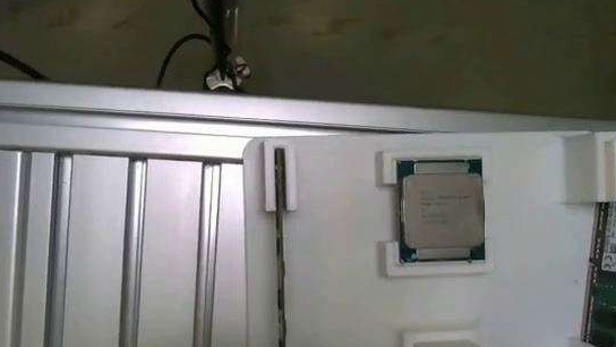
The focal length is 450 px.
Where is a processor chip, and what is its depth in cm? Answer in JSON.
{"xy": [441, 192], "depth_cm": 22.4}
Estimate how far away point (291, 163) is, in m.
0.212
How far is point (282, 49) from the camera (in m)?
1.111
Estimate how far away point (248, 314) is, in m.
0.235
